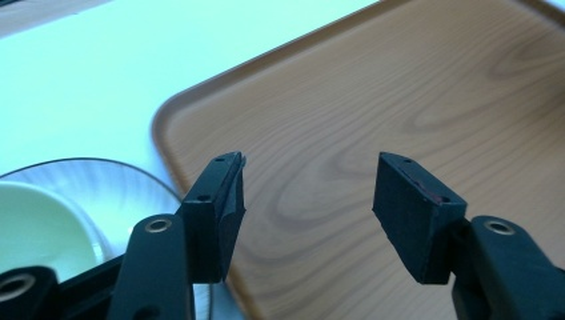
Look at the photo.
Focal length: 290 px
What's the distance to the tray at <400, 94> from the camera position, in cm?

~24 cm

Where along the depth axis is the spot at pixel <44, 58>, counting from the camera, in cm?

~26 cm

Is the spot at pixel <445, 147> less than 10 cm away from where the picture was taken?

no

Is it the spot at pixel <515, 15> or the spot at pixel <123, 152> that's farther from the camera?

the spot at pixel <515, 15>

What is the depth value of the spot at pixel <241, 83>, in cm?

~25 cm

